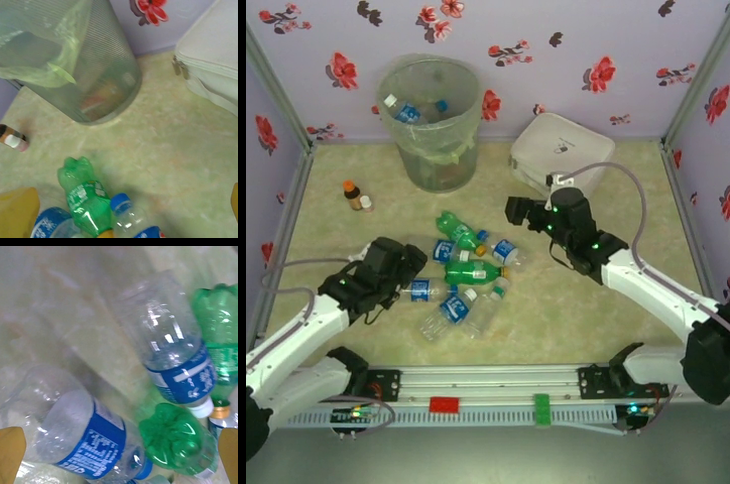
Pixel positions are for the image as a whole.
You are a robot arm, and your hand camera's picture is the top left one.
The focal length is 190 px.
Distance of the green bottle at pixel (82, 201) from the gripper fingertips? About 8.4 inches from the green bottle at pixel (82, 201).
